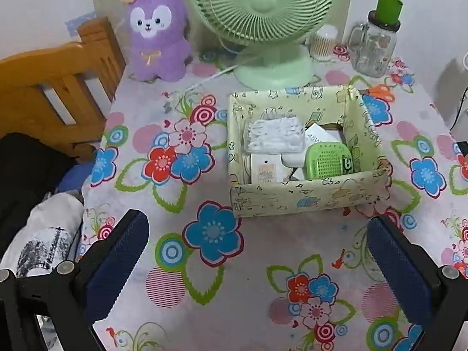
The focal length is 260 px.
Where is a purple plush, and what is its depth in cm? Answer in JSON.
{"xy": [157, 16], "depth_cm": 45.0}
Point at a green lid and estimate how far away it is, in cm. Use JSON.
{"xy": [390, 6], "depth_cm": 42.1}
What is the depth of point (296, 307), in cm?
28.4
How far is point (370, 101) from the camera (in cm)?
50.7
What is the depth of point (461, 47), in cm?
66.5
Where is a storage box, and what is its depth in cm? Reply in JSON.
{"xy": [340, 105], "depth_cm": 40.5}
